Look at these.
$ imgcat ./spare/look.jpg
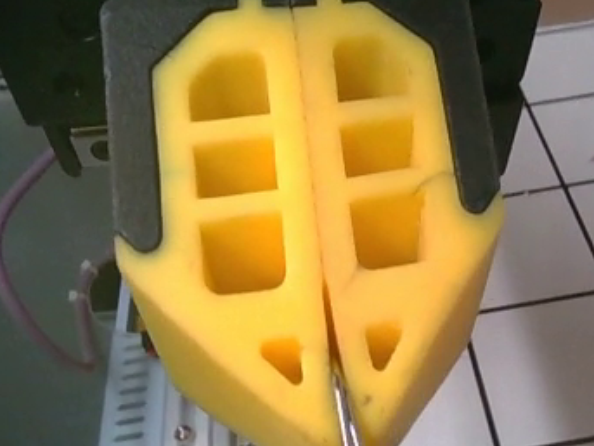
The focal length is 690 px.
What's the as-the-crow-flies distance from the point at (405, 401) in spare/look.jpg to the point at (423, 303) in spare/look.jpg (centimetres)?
Approx. 1.3 cm.
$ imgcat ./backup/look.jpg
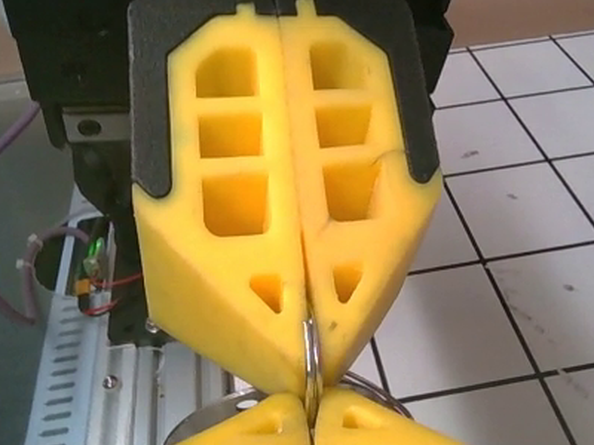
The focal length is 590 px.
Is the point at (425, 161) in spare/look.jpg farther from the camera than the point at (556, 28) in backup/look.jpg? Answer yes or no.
No.
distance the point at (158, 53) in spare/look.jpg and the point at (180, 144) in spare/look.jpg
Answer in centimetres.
Approx. 1.4 cm.
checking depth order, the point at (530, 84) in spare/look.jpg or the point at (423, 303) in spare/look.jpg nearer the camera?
The point at (423, 303) in spare/look.jpg.
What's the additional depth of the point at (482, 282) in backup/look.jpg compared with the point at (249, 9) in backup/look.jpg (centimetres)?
Approx. 33.4 cm.
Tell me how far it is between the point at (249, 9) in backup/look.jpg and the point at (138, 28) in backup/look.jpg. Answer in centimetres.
Approx. 2.0 cm.
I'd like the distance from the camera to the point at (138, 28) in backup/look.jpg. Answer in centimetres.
Approx. 9.9 cm.
